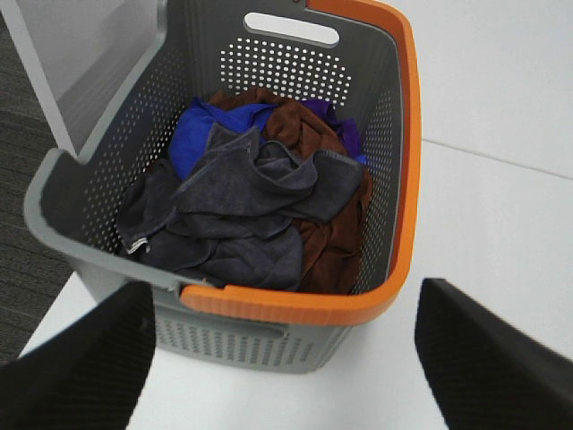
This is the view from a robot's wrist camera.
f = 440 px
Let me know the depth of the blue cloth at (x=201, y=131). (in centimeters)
Maybe 50.7 cm.

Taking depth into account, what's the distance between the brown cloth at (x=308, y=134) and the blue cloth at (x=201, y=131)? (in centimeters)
12.6 cm

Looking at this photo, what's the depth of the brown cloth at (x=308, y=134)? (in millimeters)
Looks like 533 mm.

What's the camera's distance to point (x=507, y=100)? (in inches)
28.4 in.

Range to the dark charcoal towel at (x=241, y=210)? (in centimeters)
42.3 cm from the camera.

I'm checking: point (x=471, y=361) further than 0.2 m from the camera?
No

